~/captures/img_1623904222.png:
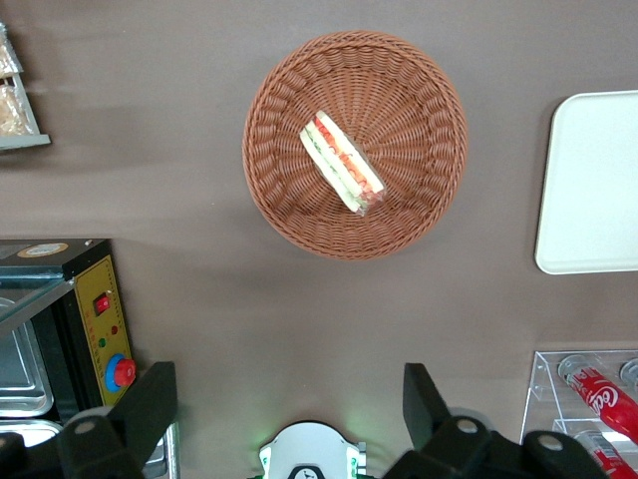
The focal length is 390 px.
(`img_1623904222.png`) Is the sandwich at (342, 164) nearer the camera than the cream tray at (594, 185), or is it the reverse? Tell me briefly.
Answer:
Going with the sandwich.
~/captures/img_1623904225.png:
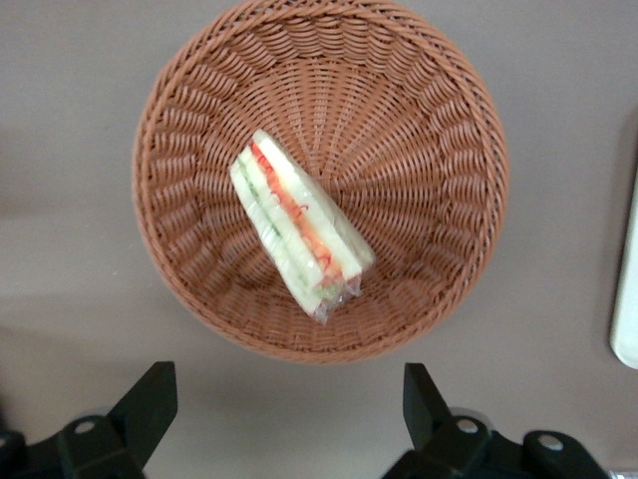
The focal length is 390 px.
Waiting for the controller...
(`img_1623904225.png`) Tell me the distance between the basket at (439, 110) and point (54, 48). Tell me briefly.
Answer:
approx 32 centimeters
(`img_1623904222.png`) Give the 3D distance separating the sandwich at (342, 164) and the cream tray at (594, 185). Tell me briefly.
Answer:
Somewhere around 39 centimeters.
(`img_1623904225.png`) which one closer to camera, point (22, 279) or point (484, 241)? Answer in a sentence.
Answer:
Point (484, 241) is nearer the lens.
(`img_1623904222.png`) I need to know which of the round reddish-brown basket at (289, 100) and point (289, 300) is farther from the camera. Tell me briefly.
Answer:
Point (289, 300).
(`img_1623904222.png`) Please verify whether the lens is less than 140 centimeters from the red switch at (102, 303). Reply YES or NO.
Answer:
YES.
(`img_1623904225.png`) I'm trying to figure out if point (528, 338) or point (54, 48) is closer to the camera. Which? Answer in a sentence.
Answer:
Point (54, 48) is closest.
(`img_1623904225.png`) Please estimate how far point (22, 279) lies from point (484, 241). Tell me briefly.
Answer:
Approximately 44 centimeters.
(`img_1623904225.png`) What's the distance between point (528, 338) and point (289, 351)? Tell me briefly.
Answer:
About 25 centimeters.
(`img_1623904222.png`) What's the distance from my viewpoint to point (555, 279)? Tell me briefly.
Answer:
Estimated at 62 centimeters.
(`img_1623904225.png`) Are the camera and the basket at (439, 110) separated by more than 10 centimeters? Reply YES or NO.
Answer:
YES.
